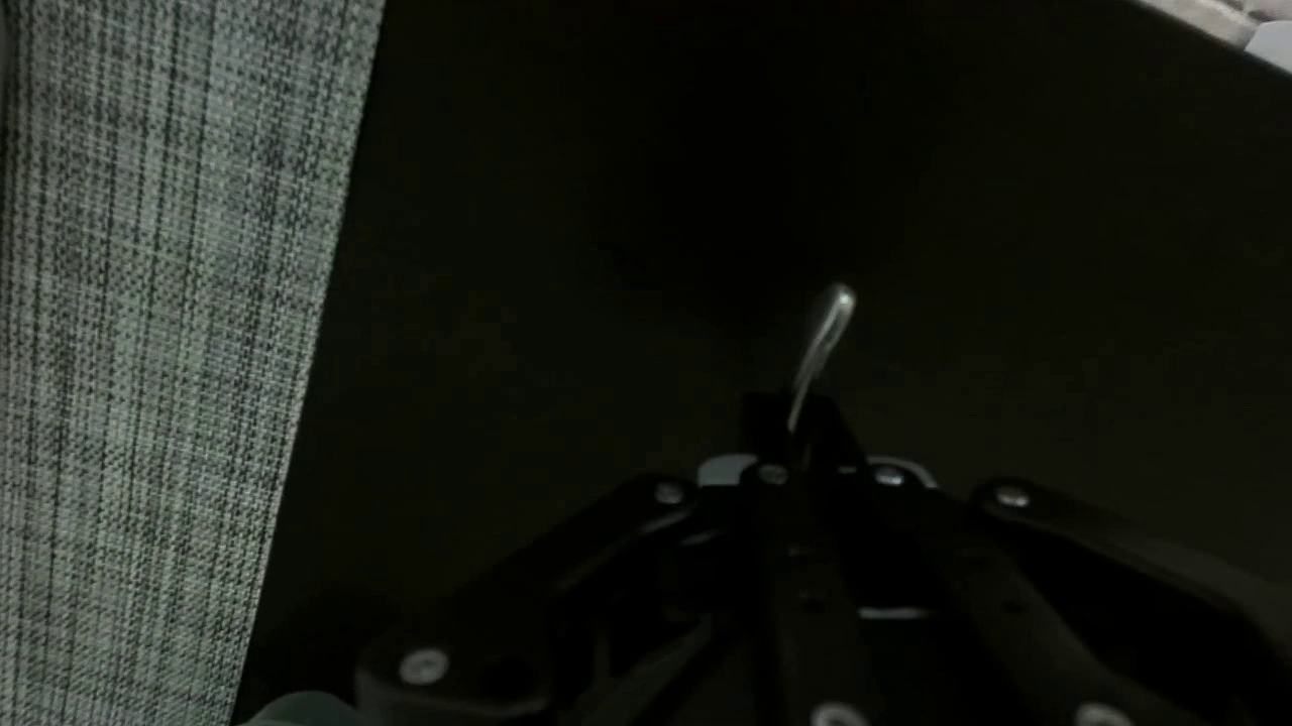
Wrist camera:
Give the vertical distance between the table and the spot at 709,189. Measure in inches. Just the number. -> 0.0
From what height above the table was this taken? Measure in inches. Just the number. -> 7.7
